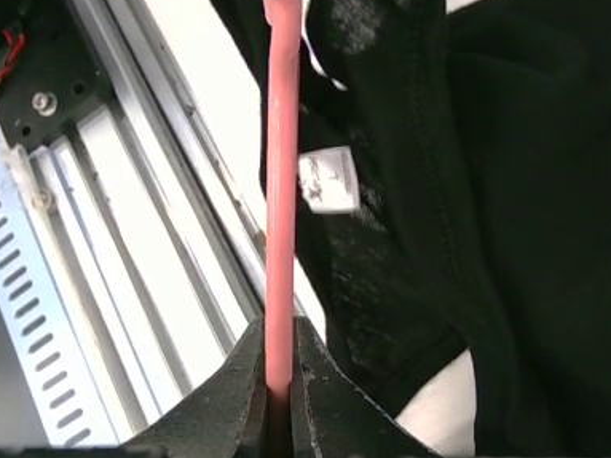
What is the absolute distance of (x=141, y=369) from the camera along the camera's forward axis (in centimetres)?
30.9

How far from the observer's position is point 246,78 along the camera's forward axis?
12.53 inches

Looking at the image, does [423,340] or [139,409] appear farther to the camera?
[139,409]

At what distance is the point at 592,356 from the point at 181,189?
20.5 cm

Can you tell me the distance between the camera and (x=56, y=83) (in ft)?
1.141

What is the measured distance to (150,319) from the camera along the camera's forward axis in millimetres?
312

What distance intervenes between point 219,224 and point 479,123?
0.503 feet

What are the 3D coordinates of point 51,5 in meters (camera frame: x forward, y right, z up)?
(0.357, -0.145, 0.127)

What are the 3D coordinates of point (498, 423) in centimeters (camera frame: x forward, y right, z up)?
(22.3, 7.0, -7.0)

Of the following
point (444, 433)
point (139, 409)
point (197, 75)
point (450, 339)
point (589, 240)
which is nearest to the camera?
point (589, 240)

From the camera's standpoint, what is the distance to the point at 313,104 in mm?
218

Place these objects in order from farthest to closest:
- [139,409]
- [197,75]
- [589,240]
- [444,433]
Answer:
[197,75] > [139,409] > [444,433] > [589,240]

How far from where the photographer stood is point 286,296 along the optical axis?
101 mm

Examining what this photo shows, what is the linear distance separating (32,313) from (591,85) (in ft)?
0.951

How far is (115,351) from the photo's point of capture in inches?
12.42

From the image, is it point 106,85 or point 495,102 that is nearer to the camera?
point 495,102

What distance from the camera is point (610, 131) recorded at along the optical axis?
0.203m

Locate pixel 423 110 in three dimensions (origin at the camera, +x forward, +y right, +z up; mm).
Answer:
(196, 37, 37)

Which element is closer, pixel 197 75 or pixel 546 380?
pixel 546 380

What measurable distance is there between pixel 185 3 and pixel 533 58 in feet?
0.655

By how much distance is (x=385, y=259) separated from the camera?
0.222 m

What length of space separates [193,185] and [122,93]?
68 millimetres

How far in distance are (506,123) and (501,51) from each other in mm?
36
